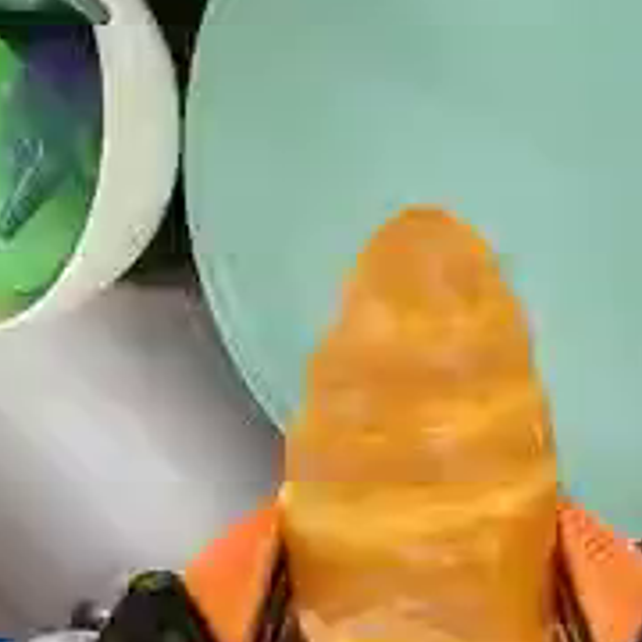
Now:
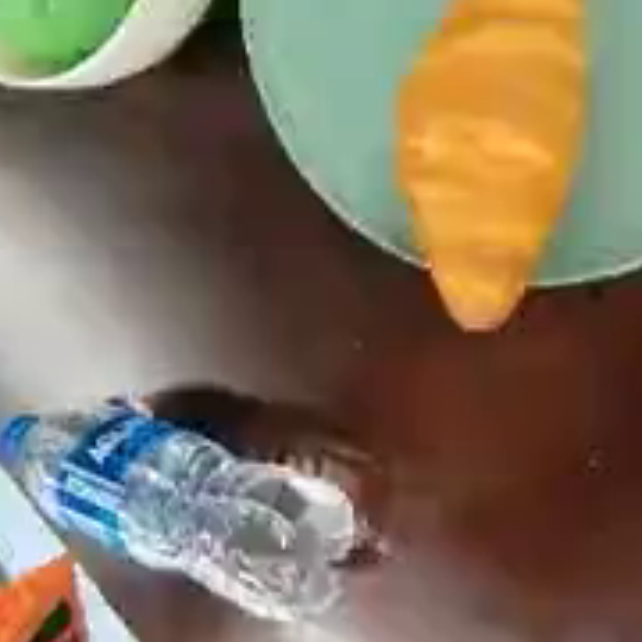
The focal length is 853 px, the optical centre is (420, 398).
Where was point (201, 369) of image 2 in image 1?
hidden
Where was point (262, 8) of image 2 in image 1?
[213, 237]
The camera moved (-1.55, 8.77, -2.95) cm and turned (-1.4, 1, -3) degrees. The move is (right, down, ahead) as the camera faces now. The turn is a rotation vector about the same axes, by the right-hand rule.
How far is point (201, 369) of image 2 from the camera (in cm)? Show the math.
In image 1: hidden, so can't triangulate
Depth by eye ≈ 41.9 cm
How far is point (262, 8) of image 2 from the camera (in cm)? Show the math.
In image 1: (213, 237)
Lens distortion: small
Corrected for the turn = (213, 237) rotated by (1.4, -1, 3) degrees = (205, 203)
Parallax in y = 203 − 8 = 195 px
Pixels from centre = 203 − 398 = -195 px
Depth = (focal length × move down − pixels from centre × move ahead) / parallax = (853 × 8.77 − (-195) × (-2.95)) / 195 = (7480.81 − 575.25) / 195 = 6905.56 / 195 = 35.4 cm
